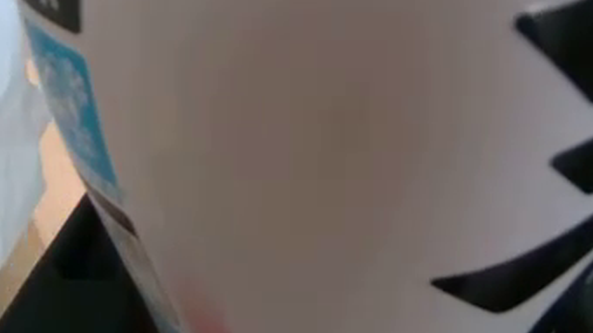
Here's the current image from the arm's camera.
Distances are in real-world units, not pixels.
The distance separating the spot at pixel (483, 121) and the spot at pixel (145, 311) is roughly 55 mm.
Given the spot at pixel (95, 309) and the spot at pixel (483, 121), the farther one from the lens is the spot at pixel (95, 309).
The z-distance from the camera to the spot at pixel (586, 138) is 53 mm.
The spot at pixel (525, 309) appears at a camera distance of 67 mm.
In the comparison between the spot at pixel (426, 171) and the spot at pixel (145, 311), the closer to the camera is the spot at pixel (426, 171).
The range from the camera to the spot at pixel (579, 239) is 62 mm.
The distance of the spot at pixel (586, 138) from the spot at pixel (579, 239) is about 14 mm.
